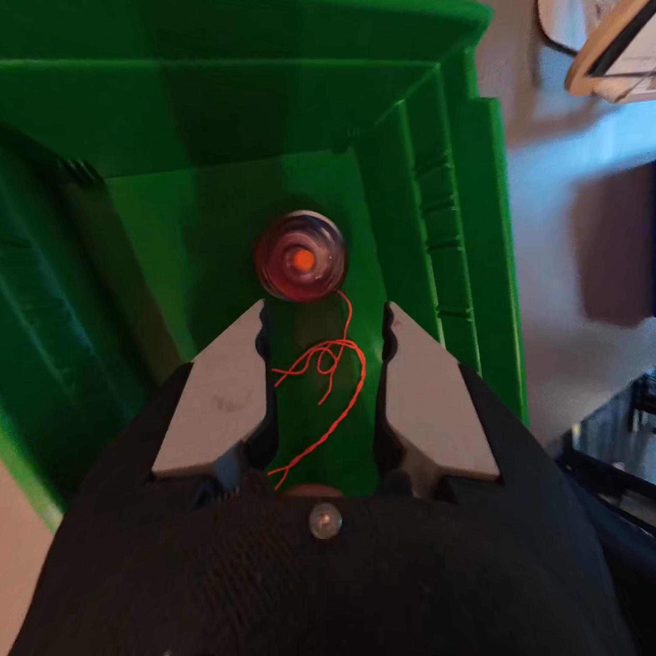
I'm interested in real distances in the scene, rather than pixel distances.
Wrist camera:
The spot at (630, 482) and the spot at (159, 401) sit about 2.828 metres from each other.
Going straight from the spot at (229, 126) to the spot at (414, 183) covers 0.112 metres.
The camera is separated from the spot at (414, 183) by 0.176 metres.
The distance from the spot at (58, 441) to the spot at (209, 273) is 0.115 metres.
